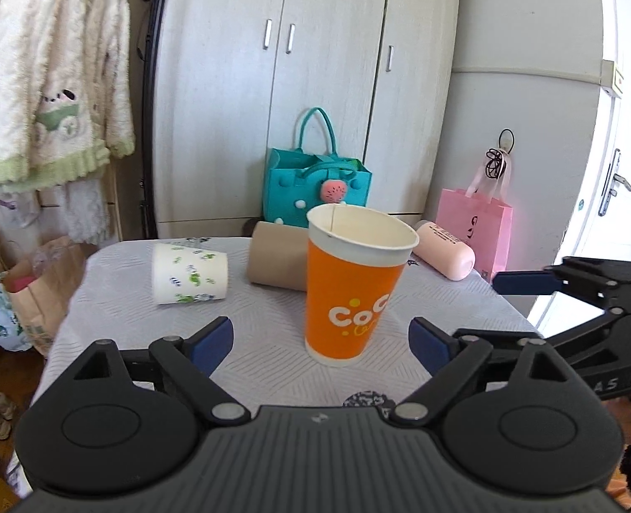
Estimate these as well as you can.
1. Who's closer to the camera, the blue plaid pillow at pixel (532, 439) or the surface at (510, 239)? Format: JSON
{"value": null}
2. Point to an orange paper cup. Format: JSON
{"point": [353, 289]}
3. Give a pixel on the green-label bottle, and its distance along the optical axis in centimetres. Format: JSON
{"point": null, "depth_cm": null}
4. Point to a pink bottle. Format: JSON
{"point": [443, 249]}
